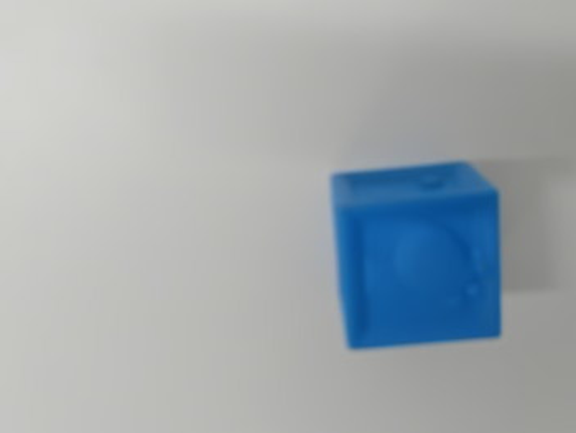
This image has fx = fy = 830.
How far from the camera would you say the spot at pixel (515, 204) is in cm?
33.0 centimetres
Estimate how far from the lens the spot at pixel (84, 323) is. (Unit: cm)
34.1 centimetres
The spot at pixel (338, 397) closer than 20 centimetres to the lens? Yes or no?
No
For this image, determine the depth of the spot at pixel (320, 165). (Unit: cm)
32.6 centimetres
